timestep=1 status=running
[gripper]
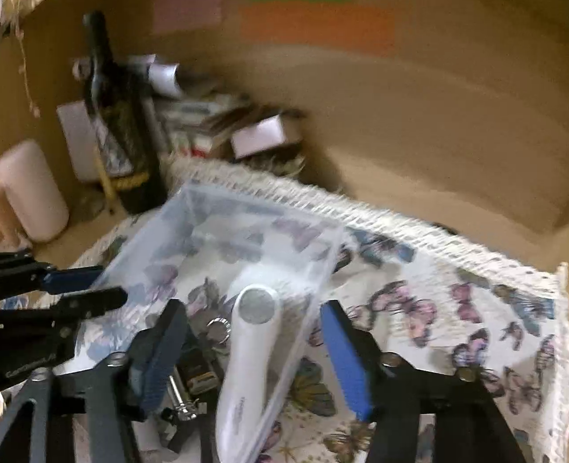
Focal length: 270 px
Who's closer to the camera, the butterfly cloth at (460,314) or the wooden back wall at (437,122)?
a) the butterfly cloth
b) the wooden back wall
a

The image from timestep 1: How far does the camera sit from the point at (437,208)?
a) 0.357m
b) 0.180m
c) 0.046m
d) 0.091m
a

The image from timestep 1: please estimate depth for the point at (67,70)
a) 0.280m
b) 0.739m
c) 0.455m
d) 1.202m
a

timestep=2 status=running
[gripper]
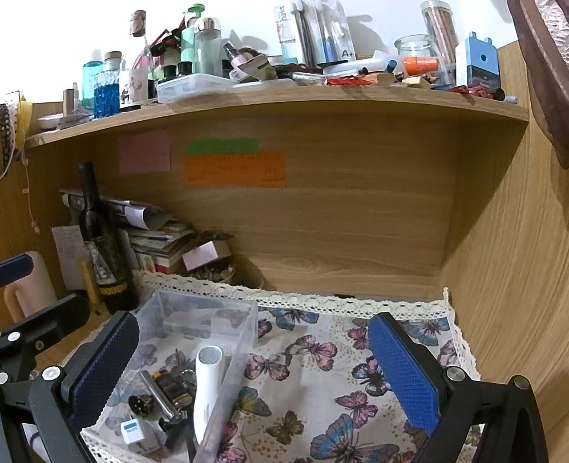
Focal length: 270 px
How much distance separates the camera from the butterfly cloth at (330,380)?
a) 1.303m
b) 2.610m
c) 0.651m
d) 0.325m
d

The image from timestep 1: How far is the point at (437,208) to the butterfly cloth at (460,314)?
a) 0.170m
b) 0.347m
a

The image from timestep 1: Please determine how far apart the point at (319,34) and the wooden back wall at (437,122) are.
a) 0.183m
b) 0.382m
a

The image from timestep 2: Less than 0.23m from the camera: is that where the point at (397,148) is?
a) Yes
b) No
b

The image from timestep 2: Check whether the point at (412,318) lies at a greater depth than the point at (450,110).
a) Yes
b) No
a

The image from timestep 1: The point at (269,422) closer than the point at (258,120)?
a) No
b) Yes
b

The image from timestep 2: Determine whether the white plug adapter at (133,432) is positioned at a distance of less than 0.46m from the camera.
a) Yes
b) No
a

